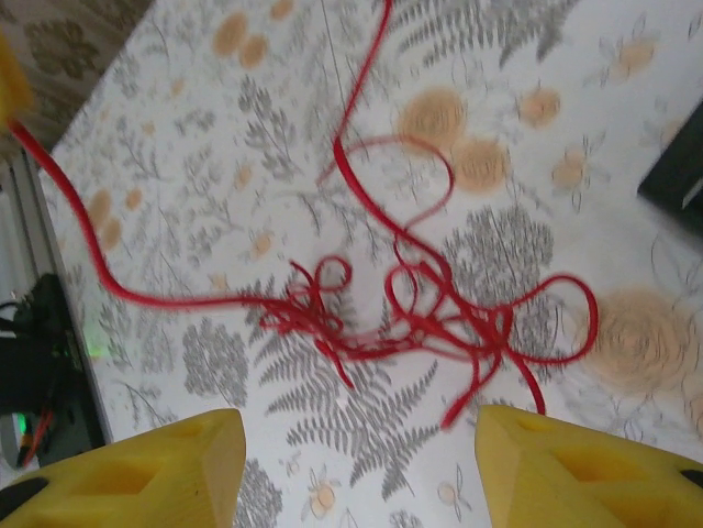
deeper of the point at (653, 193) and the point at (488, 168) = the point at (488, 168)
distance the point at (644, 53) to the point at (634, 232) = 8.3 cm
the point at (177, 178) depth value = 34.8 cm
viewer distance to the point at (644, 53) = 19.0 cm
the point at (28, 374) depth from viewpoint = 33.0 cm
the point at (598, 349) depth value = 17.6 cm
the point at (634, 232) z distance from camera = 17.8 cm
